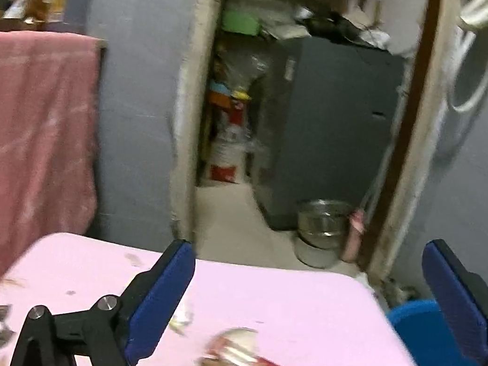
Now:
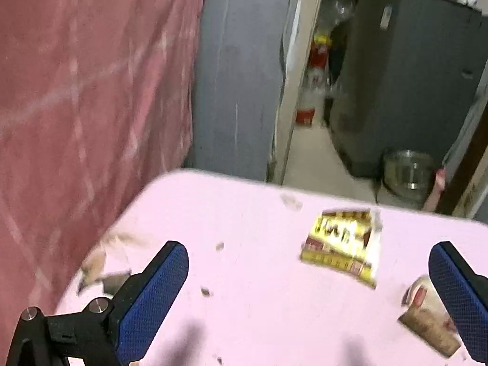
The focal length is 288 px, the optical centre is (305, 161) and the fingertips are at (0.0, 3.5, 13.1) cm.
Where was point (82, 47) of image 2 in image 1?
out of view
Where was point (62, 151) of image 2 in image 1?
out of view
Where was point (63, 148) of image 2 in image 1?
out of view
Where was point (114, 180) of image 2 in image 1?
[14, 239]
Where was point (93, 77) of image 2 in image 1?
out of view
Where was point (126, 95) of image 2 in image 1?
[18, 169]
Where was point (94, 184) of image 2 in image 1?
out of view
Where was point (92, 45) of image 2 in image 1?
out of view
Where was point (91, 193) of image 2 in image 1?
out of view
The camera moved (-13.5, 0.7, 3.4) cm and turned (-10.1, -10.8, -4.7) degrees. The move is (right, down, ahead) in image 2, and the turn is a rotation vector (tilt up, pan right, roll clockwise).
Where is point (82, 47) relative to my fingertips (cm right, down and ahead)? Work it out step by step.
Same point in image 1: out of view, so can't triangulate
Depth: about 16.9 cm
Right of the camera: about -18.3 cm
Down from the camera: about -9.4 cm
From the fingertips = (right, down, depth) - fingertips = (-18.3, -9.4, 16.9) - (0.0, 3.5, 13.1) = (-18.3, -12.9, 3.8) cm
Between the fingers? no
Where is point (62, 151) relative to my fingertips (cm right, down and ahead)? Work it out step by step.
Same point in image 1: out of view, so can't triangulate
Depth: about 16.9 cm
Right of the camera: about -19.5 cm
Down from the camera: about -0.8 cm
From the fingertips = (right, down, depth) - fingertips = (-19.5, -0.8, 16.9) - (0.0, 3.5, 13.1) = (-19.5, -4.3, 3.8) cm
Between the fingers? no
